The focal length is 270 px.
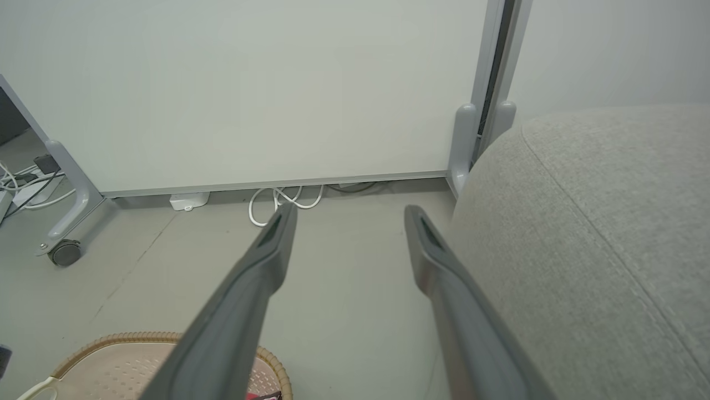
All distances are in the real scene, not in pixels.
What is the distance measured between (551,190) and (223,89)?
1.856ft

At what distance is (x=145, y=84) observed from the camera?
1.733ft

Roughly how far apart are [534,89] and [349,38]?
0.375 meters

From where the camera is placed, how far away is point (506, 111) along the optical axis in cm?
54.9

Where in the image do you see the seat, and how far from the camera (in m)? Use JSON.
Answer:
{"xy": [599, 222], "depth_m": 0.165}

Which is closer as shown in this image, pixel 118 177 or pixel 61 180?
pixel 118 177

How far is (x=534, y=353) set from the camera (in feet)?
0.571

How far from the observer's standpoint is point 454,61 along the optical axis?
1.628 feet

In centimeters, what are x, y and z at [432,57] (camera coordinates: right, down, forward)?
(14.7, -25.8, 49.3)

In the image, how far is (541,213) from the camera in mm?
201

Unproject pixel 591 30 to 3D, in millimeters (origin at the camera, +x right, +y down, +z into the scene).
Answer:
(423, -295, 451)

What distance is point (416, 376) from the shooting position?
39.9 cm

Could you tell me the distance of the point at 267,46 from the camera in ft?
1.589

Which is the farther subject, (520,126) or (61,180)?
(61,180)

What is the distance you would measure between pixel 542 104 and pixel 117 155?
96.8cm

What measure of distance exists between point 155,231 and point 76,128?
0.961 feet

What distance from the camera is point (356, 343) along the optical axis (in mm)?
444
